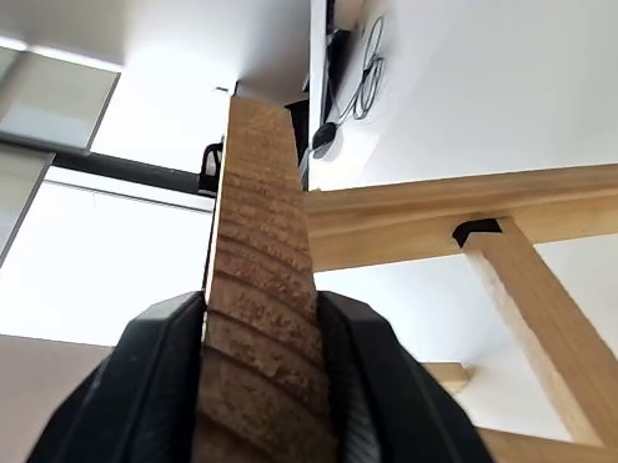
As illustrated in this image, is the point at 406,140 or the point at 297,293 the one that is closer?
the point at 297,293

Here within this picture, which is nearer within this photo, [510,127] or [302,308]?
[302,308]

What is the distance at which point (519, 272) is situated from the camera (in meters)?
0.16

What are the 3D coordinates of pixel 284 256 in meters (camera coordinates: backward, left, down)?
(-0.109, 0.007, 0.007)

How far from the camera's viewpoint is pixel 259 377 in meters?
0.08

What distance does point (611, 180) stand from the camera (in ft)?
0.65

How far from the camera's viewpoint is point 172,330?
7.0 cm

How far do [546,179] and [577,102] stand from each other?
145 millimetres

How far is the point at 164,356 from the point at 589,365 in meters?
0.13

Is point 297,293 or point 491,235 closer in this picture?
point 297,293

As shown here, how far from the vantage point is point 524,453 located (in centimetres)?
9.3

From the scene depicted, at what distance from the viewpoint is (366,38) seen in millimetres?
805

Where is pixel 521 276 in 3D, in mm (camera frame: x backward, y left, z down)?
(-157, -82, 18)

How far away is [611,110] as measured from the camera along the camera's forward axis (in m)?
0.27

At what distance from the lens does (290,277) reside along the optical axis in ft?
0.34

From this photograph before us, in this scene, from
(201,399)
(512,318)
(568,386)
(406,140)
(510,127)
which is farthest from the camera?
(406,140)

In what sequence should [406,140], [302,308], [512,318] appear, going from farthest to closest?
[406,140], [512,318], [302,308]

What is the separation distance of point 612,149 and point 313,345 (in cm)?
26.7

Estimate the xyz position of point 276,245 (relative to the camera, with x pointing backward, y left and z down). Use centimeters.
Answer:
(-11.3, 1.0, 0.4)

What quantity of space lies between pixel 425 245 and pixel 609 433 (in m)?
0.09

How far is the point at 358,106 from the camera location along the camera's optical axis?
76.2cm

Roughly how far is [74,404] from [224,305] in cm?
4.1

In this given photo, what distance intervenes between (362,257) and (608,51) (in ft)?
0.79
